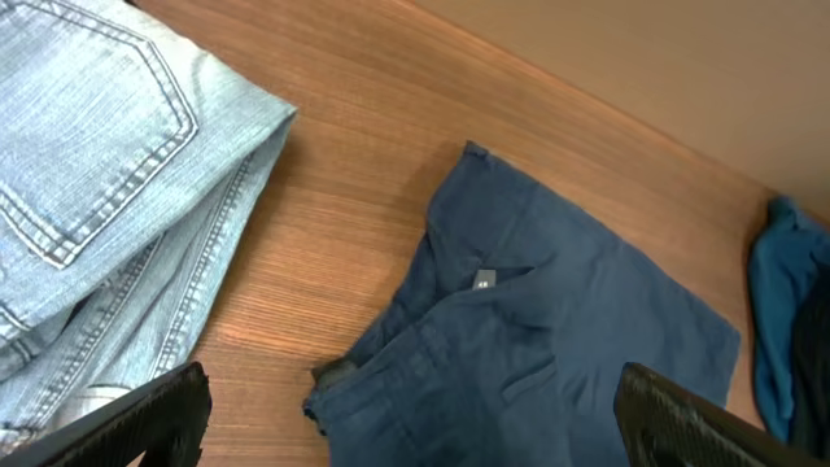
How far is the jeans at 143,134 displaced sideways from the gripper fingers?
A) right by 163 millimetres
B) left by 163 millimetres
B
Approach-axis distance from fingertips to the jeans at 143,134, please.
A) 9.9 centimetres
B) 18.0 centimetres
B
